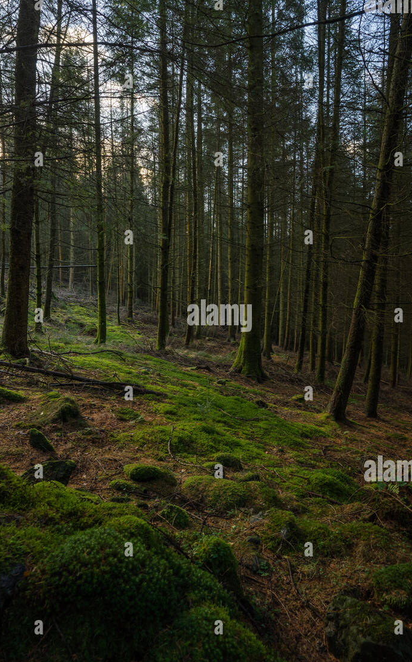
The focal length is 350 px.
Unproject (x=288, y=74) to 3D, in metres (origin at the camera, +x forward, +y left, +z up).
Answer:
(13.18, -3.07, 9.47)

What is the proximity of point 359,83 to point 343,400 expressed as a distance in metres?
7.47

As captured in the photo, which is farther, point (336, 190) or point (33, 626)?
point (336, 190)

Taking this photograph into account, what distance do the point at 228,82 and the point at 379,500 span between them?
4801 millimetres

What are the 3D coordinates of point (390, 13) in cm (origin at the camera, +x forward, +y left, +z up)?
(510, -266, 456)

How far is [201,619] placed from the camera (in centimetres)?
206

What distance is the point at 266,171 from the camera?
38.1 feet

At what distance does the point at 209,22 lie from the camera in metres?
3.67

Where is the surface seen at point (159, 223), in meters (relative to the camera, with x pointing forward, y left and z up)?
(15.58, 2.00, 4.67)

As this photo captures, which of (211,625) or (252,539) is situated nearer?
(211,625)

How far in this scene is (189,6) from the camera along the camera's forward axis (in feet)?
11.7

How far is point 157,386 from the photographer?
7588 mm

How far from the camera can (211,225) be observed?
2580cm

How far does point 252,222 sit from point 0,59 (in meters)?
7.30

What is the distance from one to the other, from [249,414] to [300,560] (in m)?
4.19

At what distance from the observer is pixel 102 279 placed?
1143cm

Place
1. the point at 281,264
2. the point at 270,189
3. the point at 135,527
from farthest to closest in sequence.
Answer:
the point at 281,264 → the point at 270,189 → the point at 135,527

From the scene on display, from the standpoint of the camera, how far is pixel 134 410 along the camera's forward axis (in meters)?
5.95

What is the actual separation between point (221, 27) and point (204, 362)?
950 centimetres

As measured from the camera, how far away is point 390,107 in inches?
251

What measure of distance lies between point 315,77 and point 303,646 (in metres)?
16.1

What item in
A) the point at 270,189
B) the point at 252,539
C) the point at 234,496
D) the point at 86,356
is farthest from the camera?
the point at 270,189

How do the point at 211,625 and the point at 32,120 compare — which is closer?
the point at 211,625
